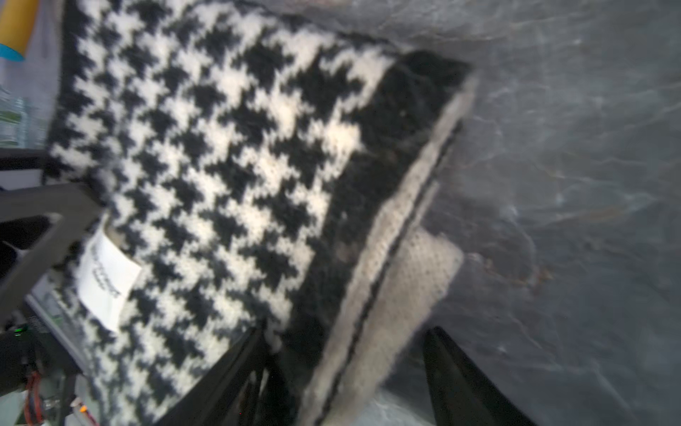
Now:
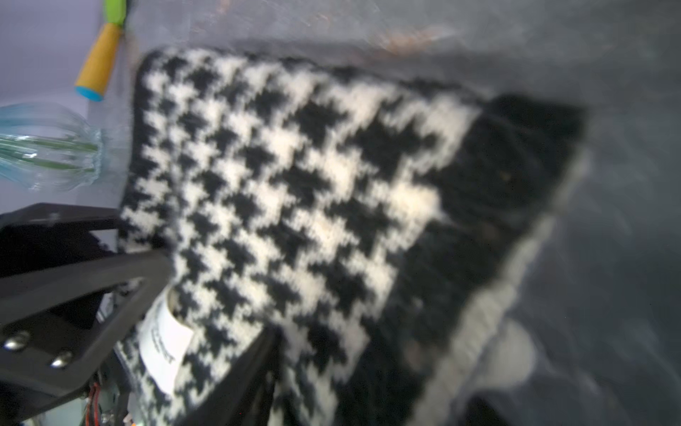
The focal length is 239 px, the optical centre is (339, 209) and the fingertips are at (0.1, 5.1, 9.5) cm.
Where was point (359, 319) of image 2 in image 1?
[304, 240]
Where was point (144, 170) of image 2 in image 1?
[77, 106]
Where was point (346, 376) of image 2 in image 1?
[298, 283]
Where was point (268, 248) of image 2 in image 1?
[216, 184]
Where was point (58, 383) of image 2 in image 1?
out of view
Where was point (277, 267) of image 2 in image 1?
[224, 202]
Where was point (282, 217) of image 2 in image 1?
[230, 154]
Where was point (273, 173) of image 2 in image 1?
[222, 111]
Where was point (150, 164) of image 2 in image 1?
[84, 100]
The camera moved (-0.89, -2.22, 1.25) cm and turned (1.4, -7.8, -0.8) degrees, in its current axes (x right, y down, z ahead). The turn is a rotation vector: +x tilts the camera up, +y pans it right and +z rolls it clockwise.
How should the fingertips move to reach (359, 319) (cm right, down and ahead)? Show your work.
Match in image 1: (304, 240)
Lens distortion: small
With the camera's turn undone = (304, 240) rotated by (-1.4, 7.8, 0.8) degrees = (336, 245)
Disparity in y = 245 - 319 = -74 px
Pixels from centre = 245 - 209 = 36 px
Depth = (focal length · move down - pixels from centre · move ahead) / disparity = (239 · (-2.22) - 36 · 1.25) / (-74) = (-530.58 - 45) / (-74) = -575.58 / (-74) = 7.8 cm
Right of the camera ≈ 0.6 cm
Down from the camera ≈ 3.3 cm
Offset = (right, down, depth) - fingertips = (0.6, 3.3, 7.8) - (0.1, 5.1, 9.5) = (0.5, -1.8, -1.7) cm
Between the fingers? no
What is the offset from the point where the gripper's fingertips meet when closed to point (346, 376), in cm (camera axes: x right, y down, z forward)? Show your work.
Match in image 1: (298, 283)
Lens distortion: small
With the camera's turn undone = (298, 283) rotated by (-1.4, 7.8, 0.8) degrees = (330, 288)
Disparity in y = 288 - 376 = -88 px
Pixels from centre = 288 - 209 = 79 px
Depth = (focal length · move down - pixels from centre · move ahead) / disparity = (239 · (-2.22) - 79 · 1.25) / (-88) = (-530.58 - 98.75) / (-88) = -629.33 / (-88) = 7.2 cm
Right of the camera ≈ 0.2 cm
Down from the camera ≈ 4.7 cm
Offset = (right, down, depth) - fingertips = (0.2, 4.7, 7.2) - (0.1, 5.1, 9.5) = (0.1, -0.4, -2.3) cm
Between the fingers? maybe
